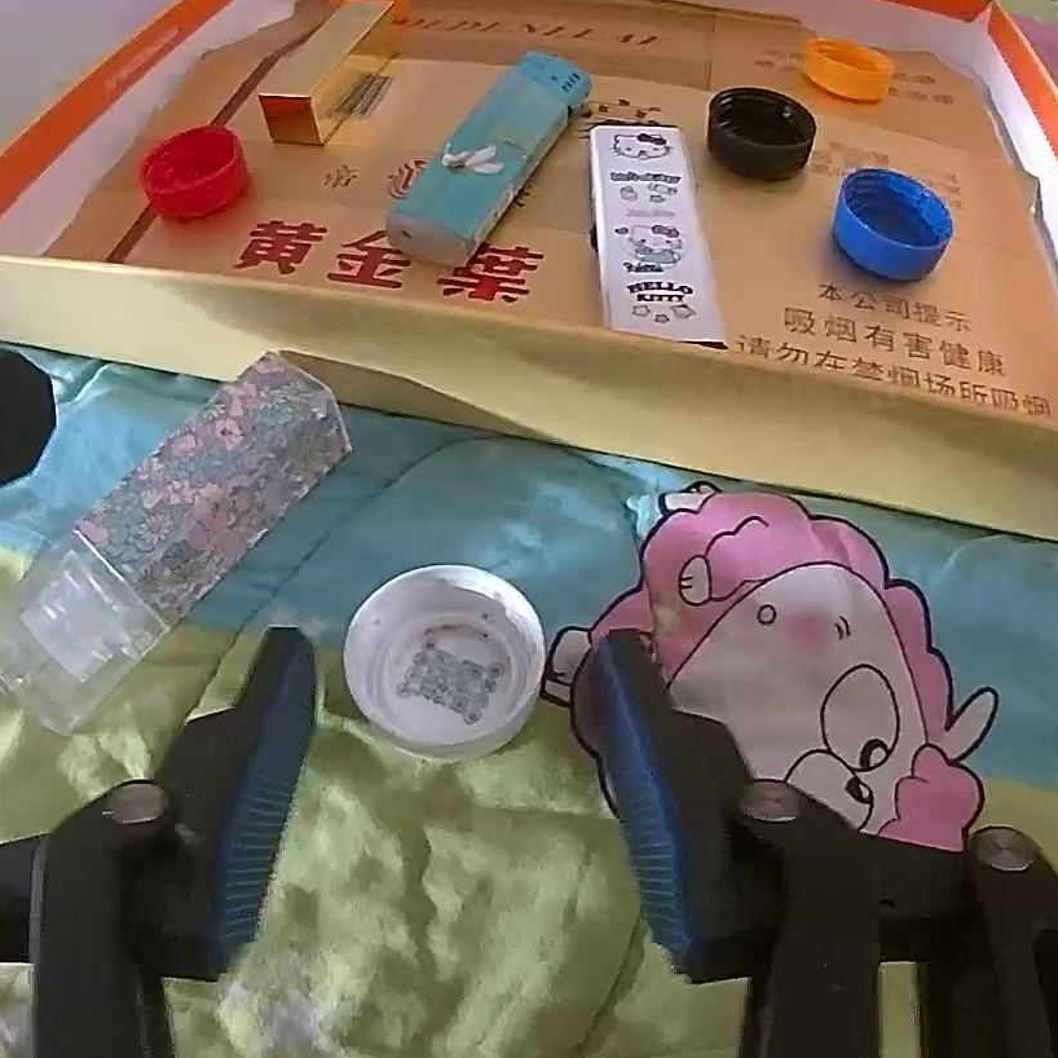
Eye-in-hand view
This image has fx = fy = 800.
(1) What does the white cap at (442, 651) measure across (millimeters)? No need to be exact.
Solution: About 31 millimeters
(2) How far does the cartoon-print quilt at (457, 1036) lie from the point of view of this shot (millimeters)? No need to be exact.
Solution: About 92 millimeters
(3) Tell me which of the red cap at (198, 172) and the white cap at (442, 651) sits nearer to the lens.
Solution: The white cap
